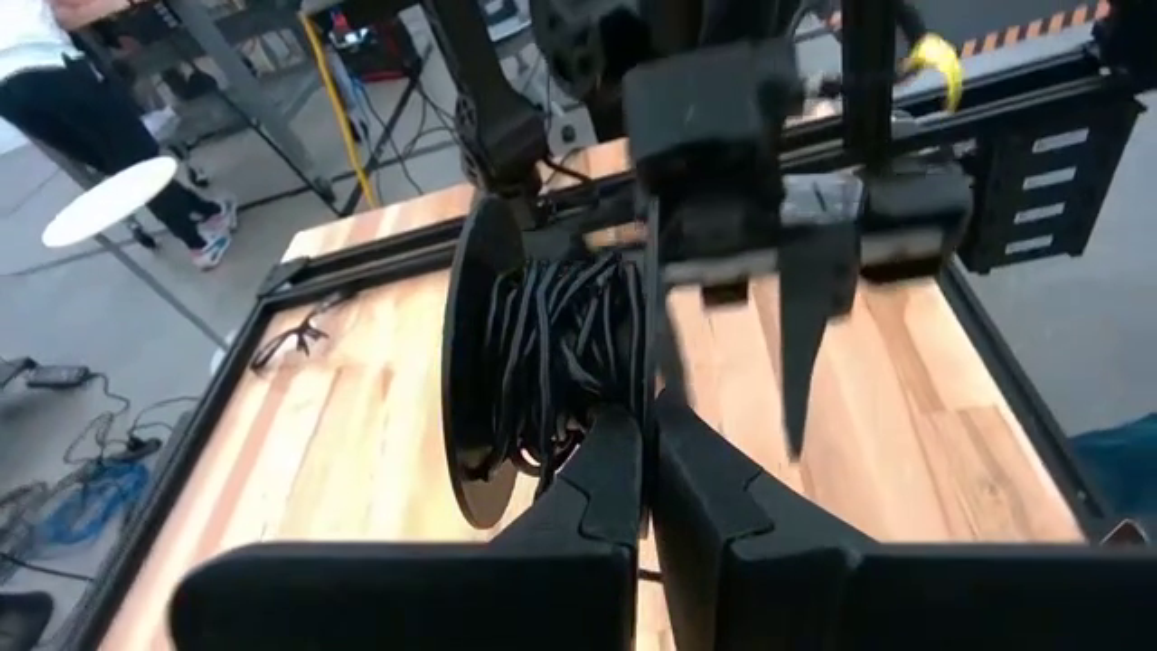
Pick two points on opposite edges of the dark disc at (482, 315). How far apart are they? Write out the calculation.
True size ≈ 7.1 cm
Edges: (474, 525), (488, 198)
Apparent size = √((488 - 474)² + (525 - 198)²) = 327 px
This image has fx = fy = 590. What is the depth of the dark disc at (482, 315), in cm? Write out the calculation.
Distance from the camera = focal length · true size / apparent size = 590 · 7.1 / 327 = 12.8 cm
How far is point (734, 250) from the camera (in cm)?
24.0
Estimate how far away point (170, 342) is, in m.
2.27
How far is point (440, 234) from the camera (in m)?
0.73
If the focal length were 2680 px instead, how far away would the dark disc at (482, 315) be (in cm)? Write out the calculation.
Distance from the camera = focal length · true size / apparent size = 2680 · 7.1 / 327 = 58.2 cm
